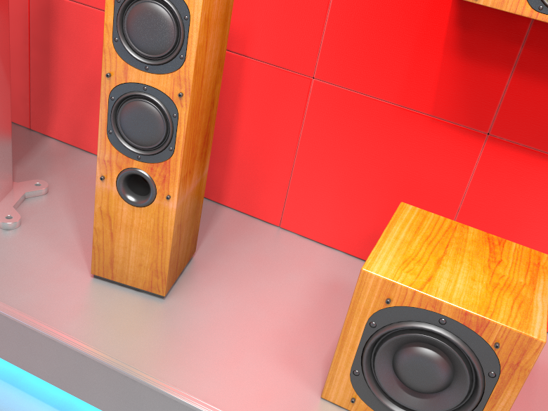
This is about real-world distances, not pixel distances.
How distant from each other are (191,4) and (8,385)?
105 cm

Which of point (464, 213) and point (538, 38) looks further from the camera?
point (464, 213)

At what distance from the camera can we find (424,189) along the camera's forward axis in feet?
5.75

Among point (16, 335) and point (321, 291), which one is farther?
point (321, 291)

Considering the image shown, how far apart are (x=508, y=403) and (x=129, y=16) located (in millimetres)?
1072

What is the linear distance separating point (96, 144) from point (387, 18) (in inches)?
43.2

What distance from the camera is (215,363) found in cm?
142

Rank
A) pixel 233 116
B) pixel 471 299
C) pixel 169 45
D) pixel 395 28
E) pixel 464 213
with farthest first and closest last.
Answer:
1. pixel 233 116
2. pixel 464 213
3. pixel 395 28
4. pixel 169 45
5. pixel 471 299

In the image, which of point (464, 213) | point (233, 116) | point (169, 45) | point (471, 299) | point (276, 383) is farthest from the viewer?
point (233, 116)

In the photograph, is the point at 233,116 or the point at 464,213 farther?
the point at 233,116

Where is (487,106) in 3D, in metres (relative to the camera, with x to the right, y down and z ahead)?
(0.55, -0.25, 1.60)

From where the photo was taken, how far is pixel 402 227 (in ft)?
4.57

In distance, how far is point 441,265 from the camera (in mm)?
1281

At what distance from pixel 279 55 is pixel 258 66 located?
76 mm

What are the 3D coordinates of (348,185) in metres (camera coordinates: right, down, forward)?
(0.22, -0.06, 1.84)

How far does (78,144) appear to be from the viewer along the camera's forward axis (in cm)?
220

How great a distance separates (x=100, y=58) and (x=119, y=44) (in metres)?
0.77

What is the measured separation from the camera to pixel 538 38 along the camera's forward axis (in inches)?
58.8

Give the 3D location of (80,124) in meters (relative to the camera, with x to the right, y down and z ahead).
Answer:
(-0.67, -0.28, 2.16)

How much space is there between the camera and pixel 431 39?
62.7 inches

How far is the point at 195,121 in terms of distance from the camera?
1.41 metres

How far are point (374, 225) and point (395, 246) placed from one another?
55 centimetres

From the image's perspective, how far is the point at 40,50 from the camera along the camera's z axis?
6.92ft
